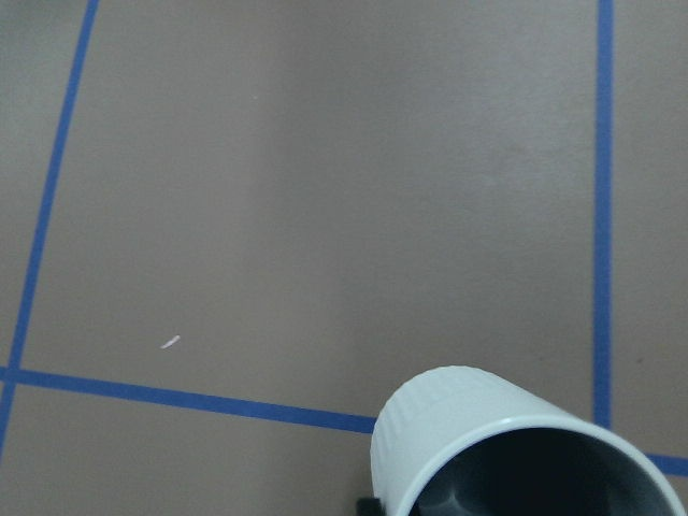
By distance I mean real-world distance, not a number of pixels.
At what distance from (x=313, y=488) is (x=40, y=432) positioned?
7.69 inches

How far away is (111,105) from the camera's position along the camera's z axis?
1.273ft

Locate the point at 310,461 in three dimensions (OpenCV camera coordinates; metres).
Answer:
(-0.022, 0.128, 0.309)

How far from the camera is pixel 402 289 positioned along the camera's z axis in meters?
0.322

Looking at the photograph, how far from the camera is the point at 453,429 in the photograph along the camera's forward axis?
16.1 centimetres

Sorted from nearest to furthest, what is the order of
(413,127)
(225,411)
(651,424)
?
(651,424)
(225,411)
(413,127)

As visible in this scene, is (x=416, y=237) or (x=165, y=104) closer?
(x=416, y=237)

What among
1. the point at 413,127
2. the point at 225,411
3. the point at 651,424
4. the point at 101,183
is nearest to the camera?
the point at 651,424

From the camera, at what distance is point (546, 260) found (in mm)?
311

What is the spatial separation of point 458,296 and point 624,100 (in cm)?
16.8

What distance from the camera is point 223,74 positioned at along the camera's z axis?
377 mm

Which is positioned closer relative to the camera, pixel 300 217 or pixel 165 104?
pixel 300 217

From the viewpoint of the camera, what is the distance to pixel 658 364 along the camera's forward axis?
288mm

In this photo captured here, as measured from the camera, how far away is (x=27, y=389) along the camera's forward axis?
35.0 centimetres

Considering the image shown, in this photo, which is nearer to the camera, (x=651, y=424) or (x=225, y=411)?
(x=651, y=424)

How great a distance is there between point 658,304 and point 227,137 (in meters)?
0.305

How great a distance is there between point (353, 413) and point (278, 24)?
0.950 feet

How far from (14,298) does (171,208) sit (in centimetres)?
13.6

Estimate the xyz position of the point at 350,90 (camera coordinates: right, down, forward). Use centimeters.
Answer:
(0.4, -11.9, 35.8)

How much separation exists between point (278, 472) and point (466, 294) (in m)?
0.162

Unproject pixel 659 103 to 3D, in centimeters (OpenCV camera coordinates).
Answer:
(20.2, -9.8, 31.9)

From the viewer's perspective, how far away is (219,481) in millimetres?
315

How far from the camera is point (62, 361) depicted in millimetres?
350
